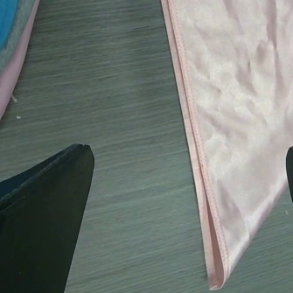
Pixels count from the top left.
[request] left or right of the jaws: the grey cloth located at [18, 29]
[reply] Hmm, left.
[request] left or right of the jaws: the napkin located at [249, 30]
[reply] Hmm, right.
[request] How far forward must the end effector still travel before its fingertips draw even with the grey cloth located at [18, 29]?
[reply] Around 12.8 cm forward.
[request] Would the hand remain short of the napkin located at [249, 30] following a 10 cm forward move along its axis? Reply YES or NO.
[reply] YES
